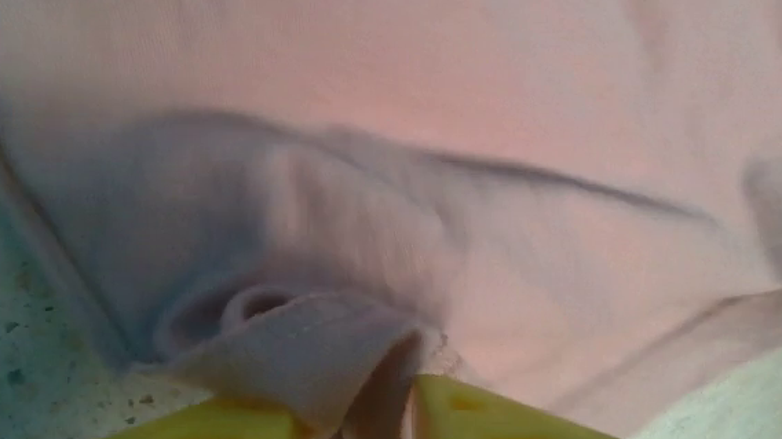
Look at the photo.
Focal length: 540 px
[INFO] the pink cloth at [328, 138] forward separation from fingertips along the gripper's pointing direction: 6.1 cm.
